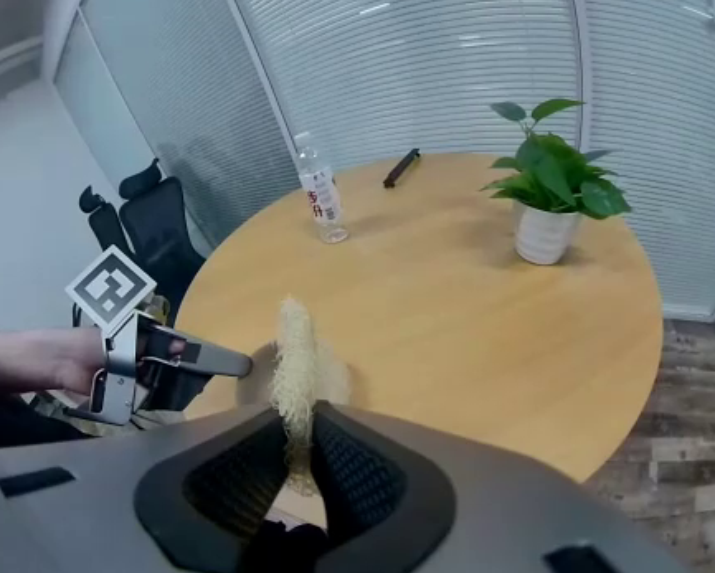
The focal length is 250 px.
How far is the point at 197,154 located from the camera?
1176 millimetres

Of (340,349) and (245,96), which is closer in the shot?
(340,349)

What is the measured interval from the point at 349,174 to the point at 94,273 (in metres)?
0.814

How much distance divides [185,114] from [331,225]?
1306mm

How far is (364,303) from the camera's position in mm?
381

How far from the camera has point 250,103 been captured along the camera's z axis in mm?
888

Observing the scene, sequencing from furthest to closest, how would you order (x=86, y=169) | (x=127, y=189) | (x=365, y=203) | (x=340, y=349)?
(x=86, y=169) → (x=127, y=189) → (x=365, y=203) → (x=340, y=349)

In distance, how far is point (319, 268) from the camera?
47.1cm

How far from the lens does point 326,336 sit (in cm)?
35.0

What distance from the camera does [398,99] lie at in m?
0.729

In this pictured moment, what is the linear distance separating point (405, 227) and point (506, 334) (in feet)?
0.957

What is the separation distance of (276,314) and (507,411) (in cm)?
35.0

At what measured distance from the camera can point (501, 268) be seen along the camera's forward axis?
1.195 feet

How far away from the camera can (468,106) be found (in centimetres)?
67.4

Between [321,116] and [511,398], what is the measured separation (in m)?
1.026

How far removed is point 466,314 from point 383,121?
2.559 feet

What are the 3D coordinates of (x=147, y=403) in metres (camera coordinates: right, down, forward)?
(-0.210, 0.126, 0.187)

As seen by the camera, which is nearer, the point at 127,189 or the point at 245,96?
the point at 245,96

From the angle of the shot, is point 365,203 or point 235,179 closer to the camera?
point 365,203

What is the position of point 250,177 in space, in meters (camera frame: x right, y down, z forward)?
(-0.567, -0.599, 1.194)

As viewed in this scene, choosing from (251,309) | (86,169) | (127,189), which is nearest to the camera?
(251,309)

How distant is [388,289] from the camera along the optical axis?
38.8 cm

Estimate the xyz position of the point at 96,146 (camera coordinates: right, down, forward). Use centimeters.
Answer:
(-233.8, -132.5, 131.8)
